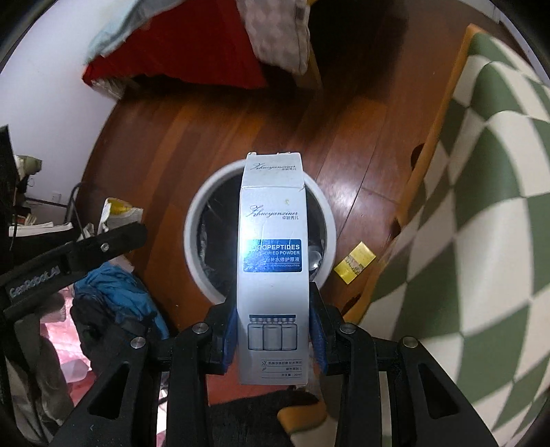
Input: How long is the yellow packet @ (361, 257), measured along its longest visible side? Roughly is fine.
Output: 10 centimetres
